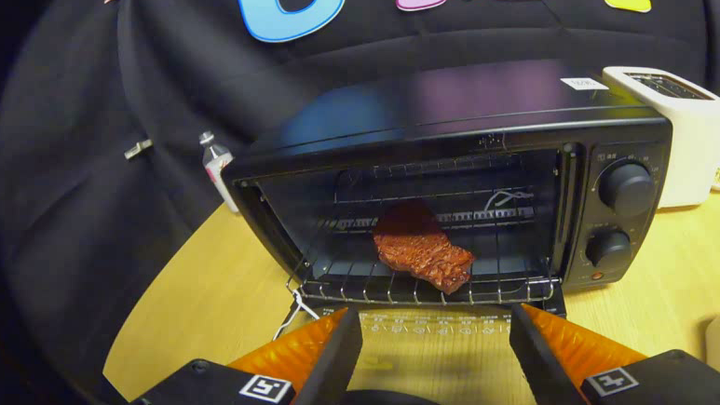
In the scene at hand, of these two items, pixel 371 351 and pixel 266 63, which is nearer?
pixel 371 351

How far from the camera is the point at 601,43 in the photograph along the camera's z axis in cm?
44.7

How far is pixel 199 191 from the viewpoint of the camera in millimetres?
873

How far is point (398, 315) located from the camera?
28.0 centimetres

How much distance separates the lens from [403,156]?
0.174 meters

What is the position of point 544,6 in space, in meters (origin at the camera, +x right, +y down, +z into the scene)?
(0.374, -0.507, 0.444)

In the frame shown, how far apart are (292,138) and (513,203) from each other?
0.757 feet

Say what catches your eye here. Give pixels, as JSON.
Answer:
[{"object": "toaster oven", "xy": [450, 159]}]

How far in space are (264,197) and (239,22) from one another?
0.664m

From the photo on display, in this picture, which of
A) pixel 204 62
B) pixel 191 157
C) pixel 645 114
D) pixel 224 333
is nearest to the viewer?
pixel 645 114

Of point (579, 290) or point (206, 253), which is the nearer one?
point (579, 290)

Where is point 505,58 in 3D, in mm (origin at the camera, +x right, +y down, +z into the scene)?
(304, -371, 547)

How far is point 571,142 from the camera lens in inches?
5.42

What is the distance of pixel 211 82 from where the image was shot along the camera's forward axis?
688mm

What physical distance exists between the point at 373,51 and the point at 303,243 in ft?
1.766

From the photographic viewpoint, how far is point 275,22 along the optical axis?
0.601m

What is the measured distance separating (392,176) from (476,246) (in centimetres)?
18.1

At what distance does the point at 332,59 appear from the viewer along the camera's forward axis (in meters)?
0.639
